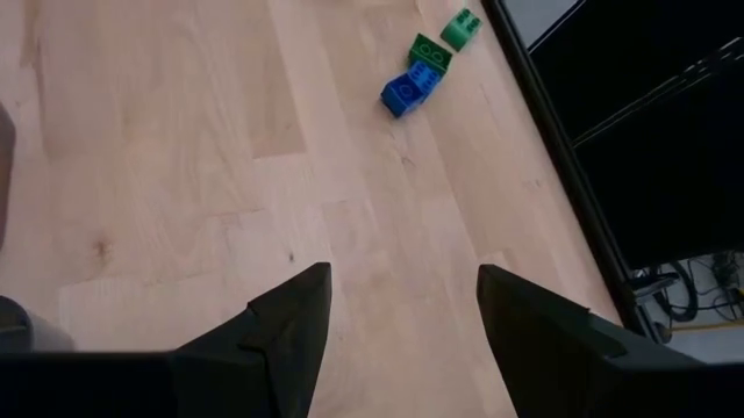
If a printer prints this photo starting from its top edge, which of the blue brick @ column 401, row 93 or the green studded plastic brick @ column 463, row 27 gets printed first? the green studded plastic brick
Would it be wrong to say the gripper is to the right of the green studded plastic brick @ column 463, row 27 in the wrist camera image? yes
